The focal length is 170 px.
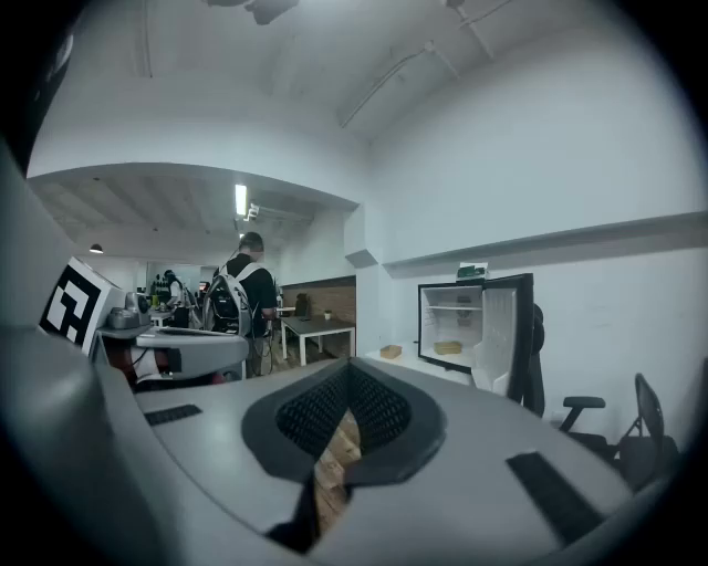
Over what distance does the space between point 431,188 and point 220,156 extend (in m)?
1.819

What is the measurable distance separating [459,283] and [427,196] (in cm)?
82.0

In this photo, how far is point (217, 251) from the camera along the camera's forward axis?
4547 millimetres

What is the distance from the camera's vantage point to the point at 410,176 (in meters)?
1.341

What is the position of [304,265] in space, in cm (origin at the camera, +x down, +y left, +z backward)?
(-33.1, 115.7, -387.3)

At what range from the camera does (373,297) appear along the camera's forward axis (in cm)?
175.4

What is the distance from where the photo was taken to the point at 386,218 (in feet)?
5.330

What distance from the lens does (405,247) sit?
4.703 ft

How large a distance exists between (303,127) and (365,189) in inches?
39.48

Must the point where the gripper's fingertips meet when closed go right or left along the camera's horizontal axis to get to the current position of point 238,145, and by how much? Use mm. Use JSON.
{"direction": "left", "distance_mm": 1032}

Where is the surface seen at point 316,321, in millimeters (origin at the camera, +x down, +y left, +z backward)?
(661, 582, -2587)

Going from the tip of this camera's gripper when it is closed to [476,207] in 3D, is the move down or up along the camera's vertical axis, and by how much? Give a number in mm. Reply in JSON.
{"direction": "up", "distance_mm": 532}

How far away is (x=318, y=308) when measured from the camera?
11.612ft

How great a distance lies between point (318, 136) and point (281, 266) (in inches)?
199.73

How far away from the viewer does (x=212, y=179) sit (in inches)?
45.60

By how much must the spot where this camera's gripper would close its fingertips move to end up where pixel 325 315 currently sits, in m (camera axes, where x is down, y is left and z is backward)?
(0.558, 0.463, -2.674)

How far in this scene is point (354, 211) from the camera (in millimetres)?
1796

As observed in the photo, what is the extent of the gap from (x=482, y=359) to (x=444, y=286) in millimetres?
436

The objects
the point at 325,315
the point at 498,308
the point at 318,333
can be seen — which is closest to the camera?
the point at 498,308

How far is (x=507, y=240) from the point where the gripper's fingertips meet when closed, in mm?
1162

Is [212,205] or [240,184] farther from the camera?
[212,205]

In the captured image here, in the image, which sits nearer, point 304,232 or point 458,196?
point 458,196

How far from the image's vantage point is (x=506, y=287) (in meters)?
0.412

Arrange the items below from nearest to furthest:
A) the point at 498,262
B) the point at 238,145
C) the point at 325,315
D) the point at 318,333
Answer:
the point at 498,262
the point at 238,145
the point at 318,333
the point at 325,315

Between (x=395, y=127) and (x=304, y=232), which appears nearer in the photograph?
(x=395, y=127)

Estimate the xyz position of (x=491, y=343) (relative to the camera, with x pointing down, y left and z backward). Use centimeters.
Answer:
(25.6, -55.6, -53.5)

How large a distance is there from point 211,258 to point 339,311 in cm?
480.5
